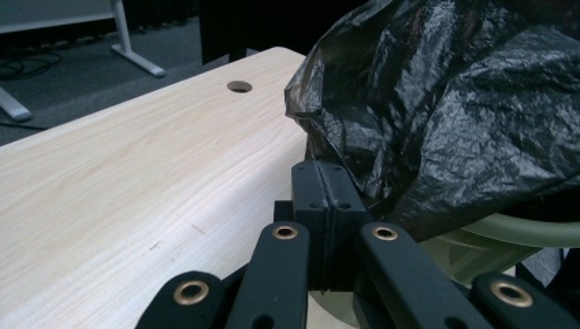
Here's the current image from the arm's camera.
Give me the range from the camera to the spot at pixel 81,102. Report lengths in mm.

1557mm.

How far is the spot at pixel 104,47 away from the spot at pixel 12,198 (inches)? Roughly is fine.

I'd say 85in.

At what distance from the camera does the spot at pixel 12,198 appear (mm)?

That's 327mm.

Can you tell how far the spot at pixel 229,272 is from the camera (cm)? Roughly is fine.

Looks like 30cm.

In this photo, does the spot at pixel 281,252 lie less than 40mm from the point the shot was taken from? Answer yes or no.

No.

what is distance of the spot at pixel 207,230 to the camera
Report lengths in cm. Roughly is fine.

Close to 33cm.

